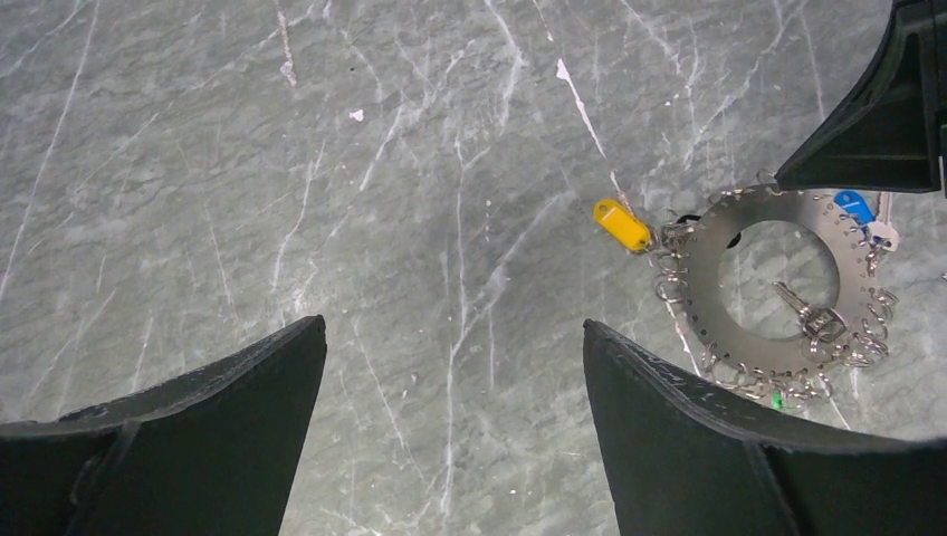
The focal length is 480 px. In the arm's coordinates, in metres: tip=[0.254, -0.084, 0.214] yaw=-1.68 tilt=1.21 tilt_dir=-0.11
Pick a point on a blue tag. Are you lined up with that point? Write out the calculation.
Blue tag: at (850, 200)
Where the gripper would land if lowered vertically: (468, 385)
Gap right in the image ≈ 0.293 m
Gap up in the image ≈ 0.138 m
Image right, in the arm's axes = (cos(yaw), sin(yaw)) = (cos(-1.68), sin(-1.68)) = (-0.109, -0.994)
Image up, in the arm's axes = (-sin(yaw), cos(yaw)) = (0.994, -0.109)
Move = gap right · image right + gap up · image up = 0.293 · (-0.109, -0.994) + 0.138 · (0.994, -0.109) = (0.105, -0.306) m
Goal = tip + move = (0.254, -0.084) + (0.105, -0.306) = (0.359, -0.390) m
Distance to move = √(0.105² + (-0.306)²) = 0.324 m
Lined up (within 0.02 m)? 0.324 ≥ 0.02, so no
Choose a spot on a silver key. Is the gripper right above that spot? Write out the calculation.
Silver key: at (882, 231)
Where the gripper would land if lowered vertically: (468, 385)
Gap right in the image ≈ 0.313 m
Gap up in the image ≈ 0.114 m
Image right, in the arm's axes = (cos(yaw), sin(yaw)) = (cos(-1.68), sin(-1.68)) = (-0.109, -0.994)
Image up, in the arm's axes = (-sin(yaw), cos(yaw)) = (0.994, -0.109)
Move = gap right · image right + gap up · image up = 0.313 · (-0.109, -0.994) + 0.114 · (0.994, -0.109) = (0.079, -0.324) m
Goal = tip + move = (0.254, -0.084) + (0.079, -0.324) = (0.333, -0.408) m
Distance to move = √(0.079² + (-0.324)²) = 0.333 m
Lined up (within 0.02 m)? 0.333 ≥ 0.02, so no
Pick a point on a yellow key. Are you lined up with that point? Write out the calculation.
Yellow key: at (617, 220)
Where the gripper would land if lowered vertically: (468, 385)
Gap right in the image ≈ 0.111 m
Gap up in the image ≈ 0.121 m
Image right, in the arm's axes = (cos(yaw), sin(yaw)) = (cos(-1.68), sin(-1.68)) = (-0.109, -0.994)
Image up, in the arm's axes = (-sin(yaw), cos(yaw)) = (0.994, -0.109)
Move = gap right · image right + gap up · image up = 0.111 · (-0.109, -0.994) + 0.121 · (0.994, -0.109) = (0.108, -0.124) m
Goal = tip + move = (0.254, -0.084) + (0.108, -0.124) = (0.362, -0.208) m
Distance to move = √(0.108² + (-0.124)²) = 0.164 m
Lined up (within 0.02 m)? 0.164 ≥ 0.02, so no
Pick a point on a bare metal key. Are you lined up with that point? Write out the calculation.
Bare metal key: at (820, 321)
Where the gripper would land if lowered vertically: (468, 385)
Gap right in the image ≈ 0.254 m
Gap up in the image ≈ 0.045 m
Image right, in the arm's axes = (cos(yaw), sin(yaw)) = (cos(-1.68), sin(-1.68)) = (-0.109, -0.994)
Image up, in the arm's axes = (-sin(yaw), cos(yaw)) = (0.994, -0.109)
Move = gap right · image right + gap up · image up = 0.254 · (-0.109, -0.994) + 0.045 · (0.994, -0.109) = (0.017, -0.257) m
Goal = tip + move = (0.254, -0.084) + (0.017, -0.257) = (0.271, -0.341) m
Distance to move = √(0.017² + (-0.257)²) = 0.258 m
Lined up (within 0.02 m)? 0.258 ≥ 0.02, so no
